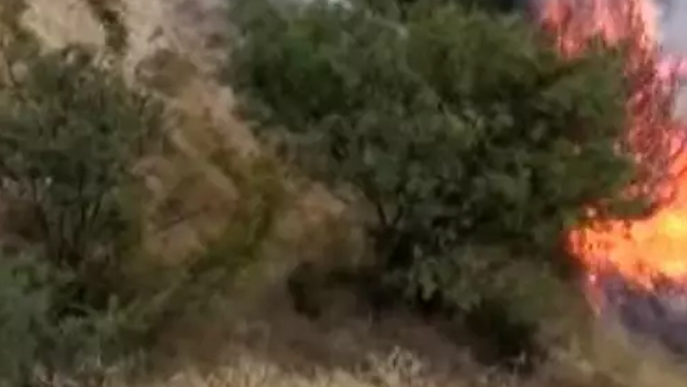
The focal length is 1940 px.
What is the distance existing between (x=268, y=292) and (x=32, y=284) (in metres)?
6.31

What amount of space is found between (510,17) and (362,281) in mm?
4532

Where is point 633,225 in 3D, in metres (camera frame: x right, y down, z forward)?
(3.62, 0.41, 24.11)

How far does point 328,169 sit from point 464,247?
1.74 meters

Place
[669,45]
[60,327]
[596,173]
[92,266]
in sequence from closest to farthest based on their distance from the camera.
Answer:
1. [60,327]
2. [92,266]
3. [596,173]
4. [669,45]

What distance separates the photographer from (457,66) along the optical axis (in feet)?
69.8

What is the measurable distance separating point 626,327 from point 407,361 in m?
6.09

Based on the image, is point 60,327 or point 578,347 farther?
point 578,347

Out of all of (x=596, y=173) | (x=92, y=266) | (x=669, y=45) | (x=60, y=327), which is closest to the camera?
(x=60, y=327)

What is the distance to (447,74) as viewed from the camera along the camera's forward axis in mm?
21274

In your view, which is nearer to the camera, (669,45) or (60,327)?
(60,327)

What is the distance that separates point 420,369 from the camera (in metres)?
17.5

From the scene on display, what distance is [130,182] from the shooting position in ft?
59.1

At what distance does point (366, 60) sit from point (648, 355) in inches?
186

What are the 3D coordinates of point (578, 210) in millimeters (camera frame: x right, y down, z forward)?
(2503, 183, 20605)

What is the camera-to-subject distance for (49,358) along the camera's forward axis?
10855 mm

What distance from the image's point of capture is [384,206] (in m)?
20.2

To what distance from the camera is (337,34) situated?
22.2 meters

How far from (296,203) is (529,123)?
9.58 feet

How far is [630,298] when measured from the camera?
24072 mm

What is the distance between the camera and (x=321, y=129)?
20.7 m

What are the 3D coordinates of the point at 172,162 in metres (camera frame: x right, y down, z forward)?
(-1.90, -0.35, 21.99)

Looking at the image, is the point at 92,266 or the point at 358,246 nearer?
the point at 92,266
